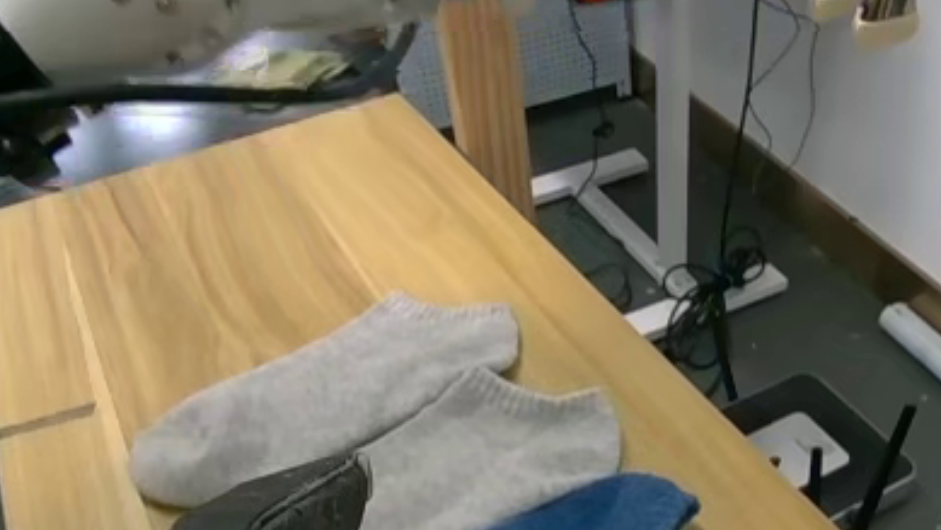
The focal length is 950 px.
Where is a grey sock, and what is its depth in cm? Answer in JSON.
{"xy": [318, 402], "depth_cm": 45.3}
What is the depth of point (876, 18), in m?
0.290
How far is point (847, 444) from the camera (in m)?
1.143
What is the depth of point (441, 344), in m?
0.477
